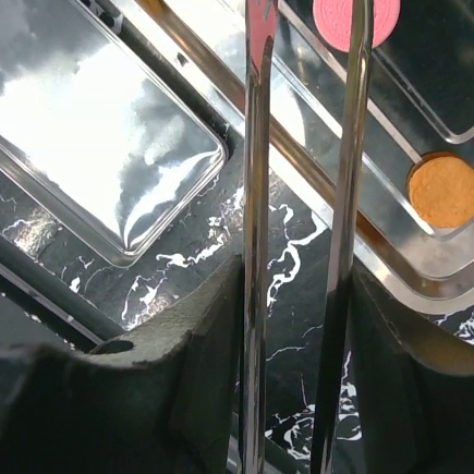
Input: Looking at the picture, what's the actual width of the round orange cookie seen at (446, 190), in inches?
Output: About 1.7 in.
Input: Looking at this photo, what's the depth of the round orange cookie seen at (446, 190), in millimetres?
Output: Close to 248 mm.
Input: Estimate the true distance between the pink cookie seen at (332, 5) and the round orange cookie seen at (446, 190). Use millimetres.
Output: It comes to 119 mm.
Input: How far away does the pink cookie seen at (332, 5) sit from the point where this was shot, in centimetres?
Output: Approximately 22.2 cm.
